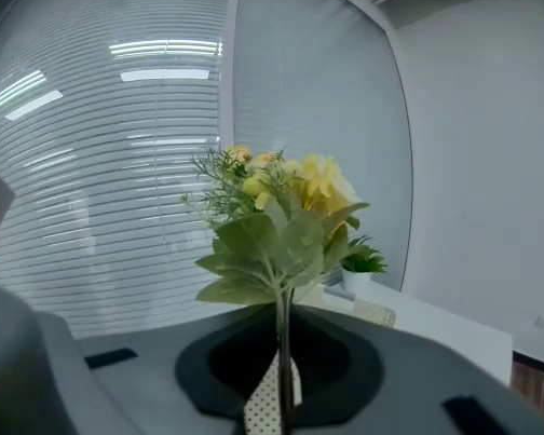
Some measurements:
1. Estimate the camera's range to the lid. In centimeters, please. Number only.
Can't see any lid
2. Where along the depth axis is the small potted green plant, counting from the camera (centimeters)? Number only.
45.6
